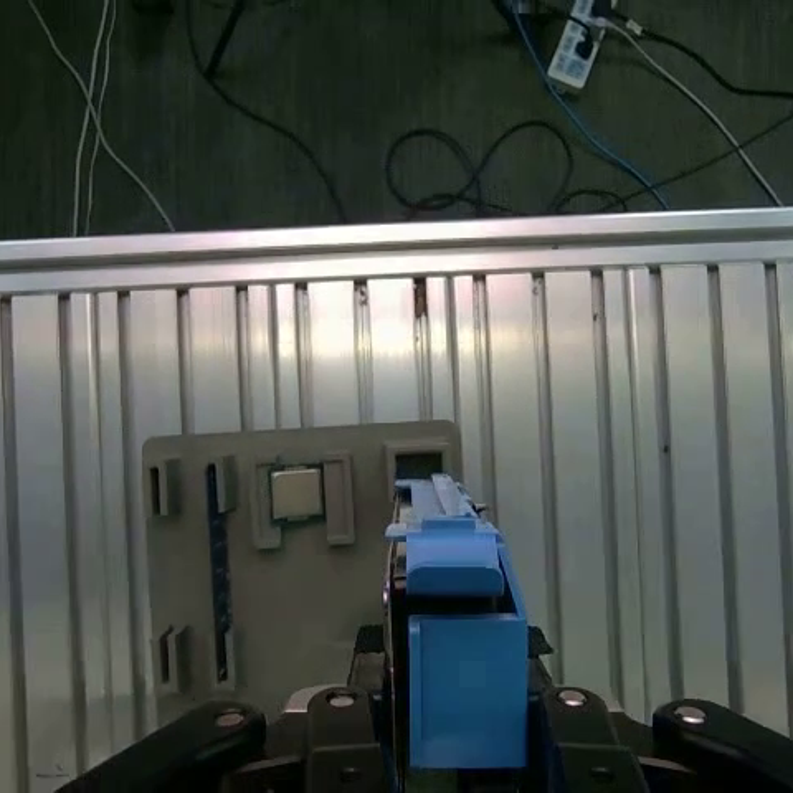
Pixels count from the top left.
<question>how wide would u say the processor chip is
Use centimetres.</question>
<answer>About 3.1 centimetres across.</answer>
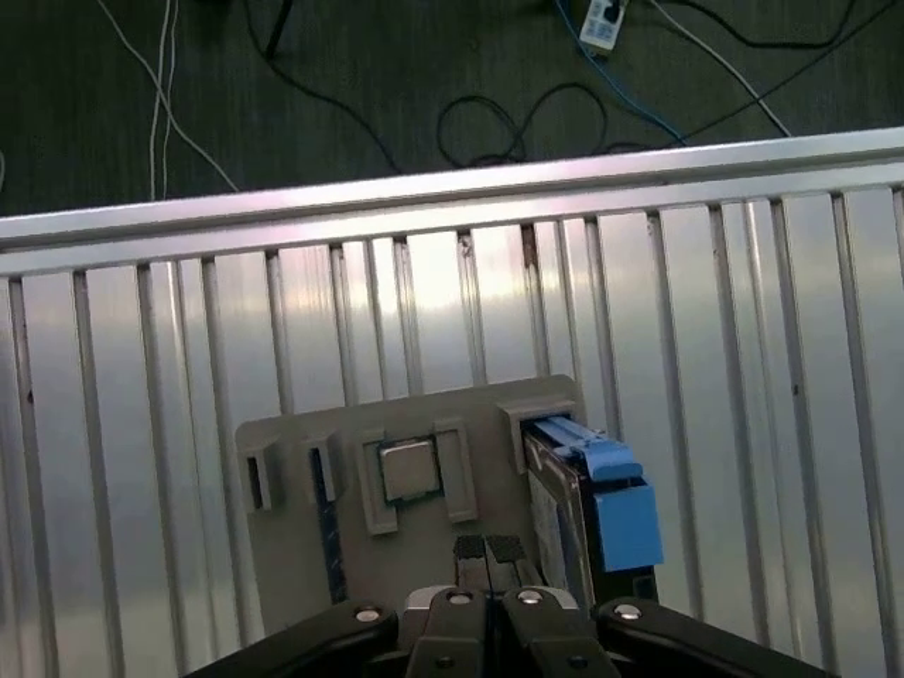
<question>how wide would u say the small processor chip is
Use centimetres.</question>
<answer>About 3.1 centimetres across.</answer>
